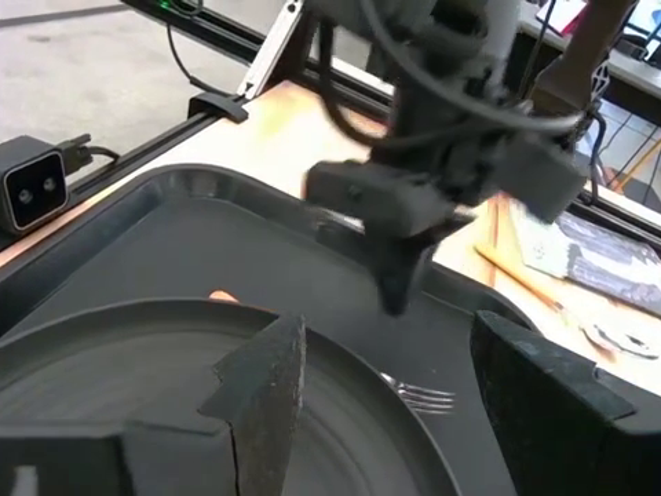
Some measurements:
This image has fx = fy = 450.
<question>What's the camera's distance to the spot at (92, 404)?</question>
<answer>22.8 cm</answer>
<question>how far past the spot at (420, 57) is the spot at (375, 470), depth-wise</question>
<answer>4.0 cm</answer>
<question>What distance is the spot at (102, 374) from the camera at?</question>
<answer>23.9 cm</answer>
